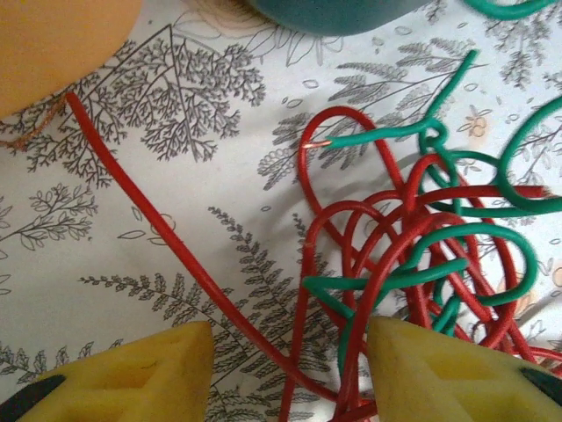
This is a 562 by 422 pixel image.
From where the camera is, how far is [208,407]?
4.14 inches

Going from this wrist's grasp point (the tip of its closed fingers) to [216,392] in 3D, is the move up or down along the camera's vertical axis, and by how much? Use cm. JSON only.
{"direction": "down", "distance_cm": 2.2}

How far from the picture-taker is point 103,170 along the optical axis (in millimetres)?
105

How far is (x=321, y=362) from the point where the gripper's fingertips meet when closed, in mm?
29

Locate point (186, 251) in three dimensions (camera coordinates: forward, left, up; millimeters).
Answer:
(107, 30, -12)

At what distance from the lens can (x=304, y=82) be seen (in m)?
0.124

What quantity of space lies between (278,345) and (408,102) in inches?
4.03

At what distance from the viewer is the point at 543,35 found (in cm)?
15.4

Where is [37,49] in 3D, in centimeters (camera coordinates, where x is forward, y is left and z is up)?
(8.0, 5.8, 3.8)

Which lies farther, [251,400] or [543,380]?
[251,400]

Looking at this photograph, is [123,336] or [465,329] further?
[465,329]

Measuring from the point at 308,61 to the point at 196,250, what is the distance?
3.10 inches

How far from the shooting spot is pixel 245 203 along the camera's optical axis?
0.114m

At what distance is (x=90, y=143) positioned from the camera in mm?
105

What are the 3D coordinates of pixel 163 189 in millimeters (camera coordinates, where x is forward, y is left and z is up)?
(109, 38, 7)

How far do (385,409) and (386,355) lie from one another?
0.014 m

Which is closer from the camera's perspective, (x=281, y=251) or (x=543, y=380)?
(x=543, y=380)

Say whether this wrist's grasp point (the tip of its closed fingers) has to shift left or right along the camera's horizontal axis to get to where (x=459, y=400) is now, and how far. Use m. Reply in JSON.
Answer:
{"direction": "right", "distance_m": 0.028}

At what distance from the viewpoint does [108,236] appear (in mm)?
104

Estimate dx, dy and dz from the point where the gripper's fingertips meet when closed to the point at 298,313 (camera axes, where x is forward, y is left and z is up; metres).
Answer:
(0.018, -0.003, 0.001)

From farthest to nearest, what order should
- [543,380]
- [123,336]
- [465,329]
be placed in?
1. [465,329]
2. [123,336]
3. [543,380]

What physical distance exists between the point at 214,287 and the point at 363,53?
10.2cm

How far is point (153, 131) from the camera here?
0.110 metres

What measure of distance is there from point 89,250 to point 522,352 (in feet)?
0.501

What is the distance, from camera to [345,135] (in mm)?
122

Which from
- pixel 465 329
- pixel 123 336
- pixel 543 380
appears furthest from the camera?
pixel 465 329

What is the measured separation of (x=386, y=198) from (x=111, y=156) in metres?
0.092
